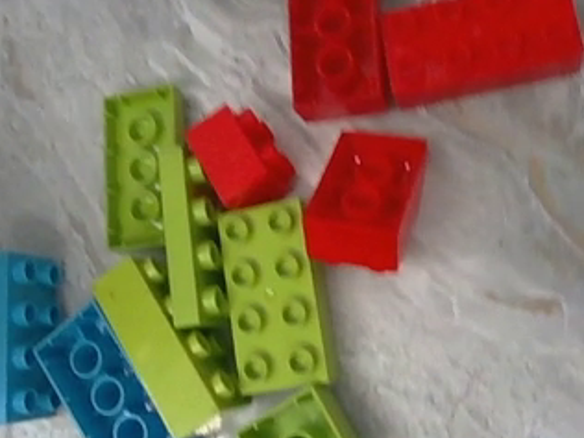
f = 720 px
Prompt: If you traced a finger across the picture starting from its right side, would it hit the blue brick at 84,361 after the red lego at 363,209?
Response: yes

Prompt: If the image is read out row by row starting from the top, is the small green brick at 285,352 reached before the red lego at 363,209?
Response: no

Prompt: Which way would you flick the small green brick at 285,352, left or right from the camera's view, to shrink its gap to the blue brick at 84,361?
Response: left

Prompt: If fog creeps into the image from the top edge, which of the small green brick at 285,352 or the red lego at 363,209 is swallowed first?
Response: the red lego

